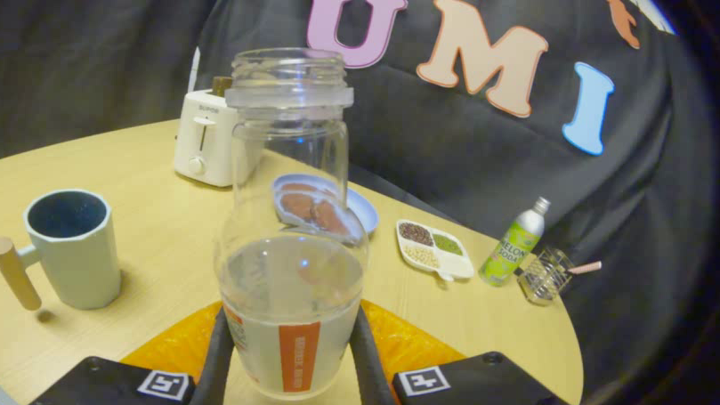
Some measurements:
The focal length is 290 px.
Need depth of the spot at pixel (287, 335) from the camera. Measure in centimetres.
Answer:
9.5
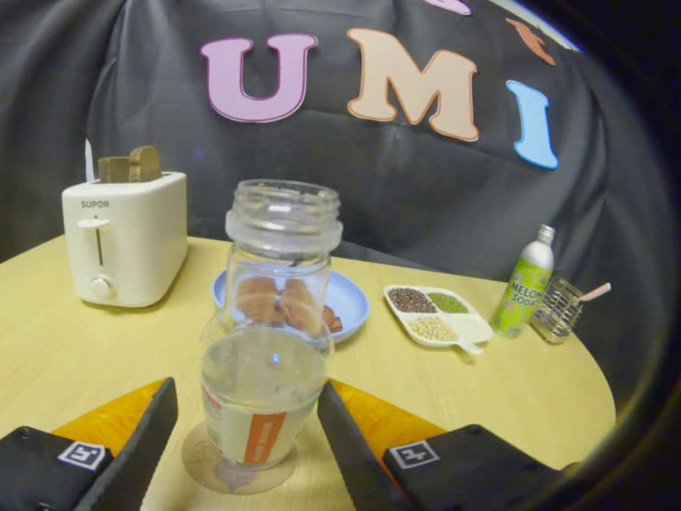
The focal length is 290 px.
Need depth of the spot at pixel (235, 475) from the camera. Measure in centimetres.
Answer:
13.5
